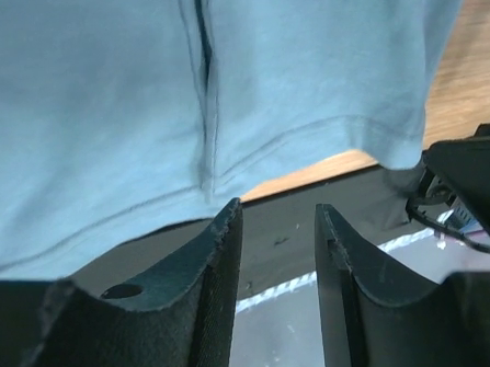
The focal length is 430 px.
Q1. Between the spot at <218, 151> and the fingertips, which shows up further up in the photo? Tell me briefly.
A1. The spot at <218, 151> is further up in the photo.

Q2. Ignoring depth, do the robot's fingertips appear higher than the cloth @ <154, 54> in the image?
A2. No.

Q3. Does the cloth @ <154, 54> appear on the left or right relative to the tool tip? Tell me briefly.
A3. My answer: left.

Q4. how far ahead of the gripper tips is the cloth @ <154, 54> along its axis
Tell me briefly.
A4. Around 2.0 inches to go.

